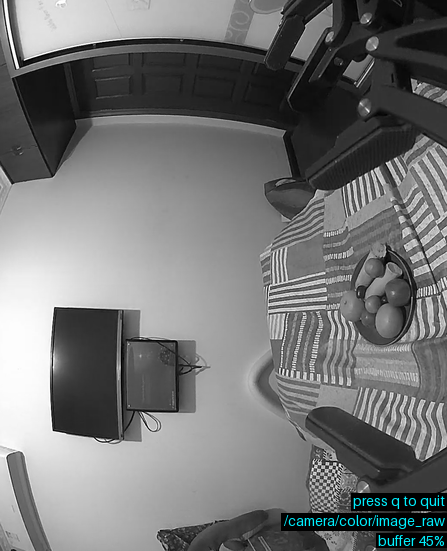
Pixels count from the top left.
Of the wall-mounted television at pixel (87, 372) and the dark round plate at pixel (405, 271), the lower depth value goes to the dark round plate.
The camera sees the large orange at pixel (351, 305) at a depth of 0.5m.
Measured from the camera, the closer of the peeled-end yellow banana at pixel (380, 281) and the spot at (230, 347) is the peeled-end yellow banana at pixel (380, 281).
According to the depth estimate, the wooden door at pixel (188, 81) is 1.6m from the camera.
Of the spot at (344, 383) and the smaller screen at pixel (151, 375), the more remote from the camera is the smaller screen at pixel (151, 375).
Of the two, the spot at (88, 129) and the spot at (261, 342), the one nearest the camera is the spot at (261, 342).
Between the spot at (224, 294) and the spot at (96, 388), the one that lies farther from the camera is the spot at (224, 294).
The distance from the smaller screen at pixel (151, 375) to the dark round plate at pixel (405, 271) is 1.2m.
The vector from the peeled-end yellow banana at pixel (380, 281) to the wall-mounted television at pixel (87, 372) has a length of 1.4m.
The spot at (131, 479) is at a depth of 1.1m.
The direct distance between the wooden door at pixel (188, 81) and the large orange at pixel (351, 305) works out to 2.0m.
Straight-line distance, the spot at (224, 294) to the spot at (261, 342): 0.4m.
